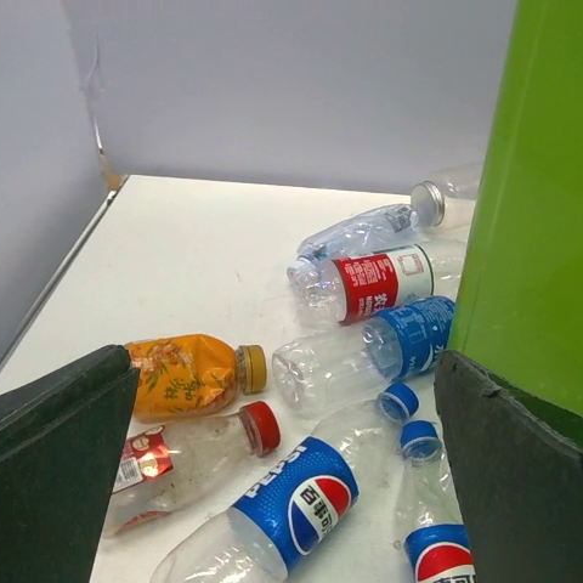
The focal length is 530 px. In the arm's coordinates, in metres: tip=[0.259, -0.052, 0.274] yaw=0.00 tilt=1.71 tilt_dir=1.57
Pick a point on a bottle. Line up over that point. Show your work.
Bottle: at (247, 547)
Going straight down, the gripper lands: below the image
Error right in the image ≈ -0.026 m
Error up in the image ≈ 0.036 m
Image right, in the arm's axes = (cos(yaw), sin(yaw)) = (cos(0.00), sin(0.00)) = (1.000, 0.000)
Image up, in the arm's axes = (-sin(yaw), cos(yaw)) = (0.000, 1.000)
Move = error right × image right + error up × image up = -0.026 × (1.000, 0.000) + 0.036 × (0.000, 1.000) = (-0.026, 0.036) m
Target = tip + move = (0.259, -0.052) + (-0.026, 0.036) = (0.233, -0.016) m
Distance to move = √((-0.026)² + 0.036²) = 0.044 m
Lined up before moving (within 0.02 m)? 0.044 ≥ 0.02, so no
